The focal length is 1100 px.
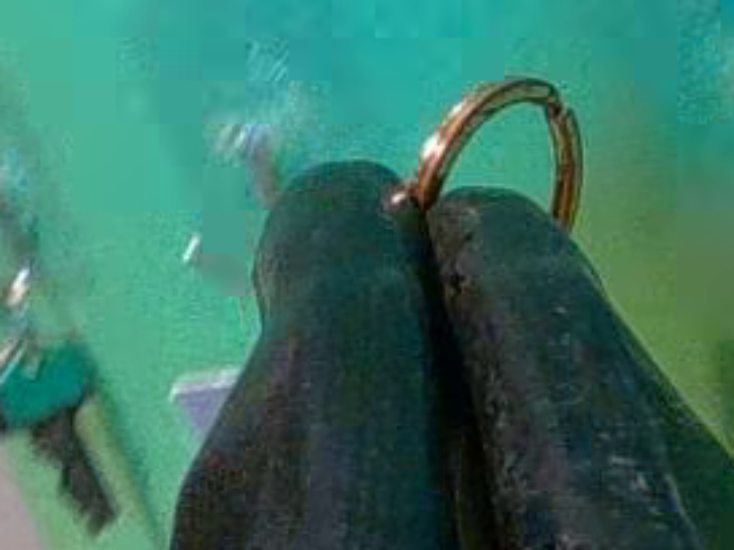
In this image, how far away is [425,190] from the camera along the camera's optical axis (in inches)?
4.24

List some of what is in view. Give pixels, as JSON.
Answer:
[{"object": "brass split ring", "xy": [508, 141]}]

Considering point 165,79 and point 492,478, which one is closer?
point 492,478

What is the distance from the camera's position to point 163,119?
19.0cm

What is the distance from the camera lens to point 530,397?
6.8 cm

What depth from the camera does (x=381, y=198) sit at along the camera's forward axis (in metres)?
0.096

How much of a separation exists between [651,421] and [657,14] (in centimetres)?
6.1

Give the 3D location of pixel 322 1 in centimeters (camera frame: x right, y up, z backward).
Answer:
(-0.6, 3.9, -14.8)

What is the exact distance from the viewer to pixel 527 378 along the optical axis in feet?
0.228

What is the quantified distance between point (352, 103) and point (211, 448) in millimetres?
93

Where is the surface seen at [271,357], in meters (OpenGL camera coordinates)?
(-0.006, -0.005, -0.072)

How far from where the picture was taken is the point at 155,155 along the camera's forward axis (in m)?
0.199

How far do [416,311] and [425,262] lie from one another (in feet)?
0.046

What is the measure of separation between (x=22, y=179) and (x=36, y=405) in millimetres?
55

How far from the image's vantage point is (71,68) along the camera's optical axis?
0.205 meters

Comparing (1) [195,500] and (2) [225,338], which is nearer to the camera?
(1) [195,500]

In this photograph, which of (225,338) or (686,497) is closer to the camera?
(686,497)

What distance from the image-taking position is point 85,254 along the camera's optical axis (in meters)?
0.241
